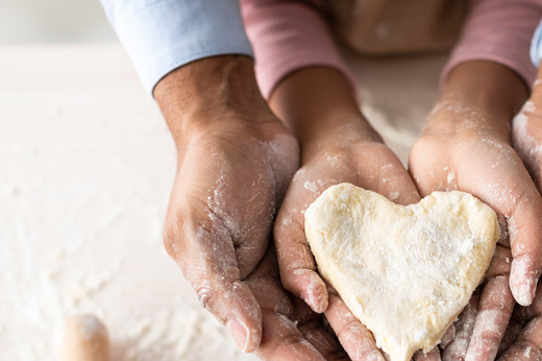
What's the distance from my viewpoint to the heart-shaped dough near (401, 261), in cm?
56.2 cm
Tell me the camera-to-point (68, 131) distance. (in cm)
77.4 cm
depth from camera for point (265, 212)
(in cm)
57.8 cm
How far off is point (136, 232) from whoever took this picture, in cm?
71.1 cm
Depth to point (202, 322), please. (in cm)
66.2 cm
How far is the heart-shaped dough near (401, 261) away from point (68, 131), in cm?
35.6 cm
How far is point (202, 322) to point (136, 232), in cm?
9.9 cm
